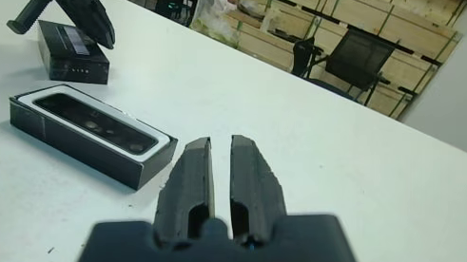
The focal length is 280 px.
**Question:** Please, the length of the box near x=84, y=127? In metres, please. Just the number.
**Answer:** 0.109

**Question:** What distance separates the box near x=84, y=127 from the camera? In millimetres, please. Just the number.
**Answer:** 190

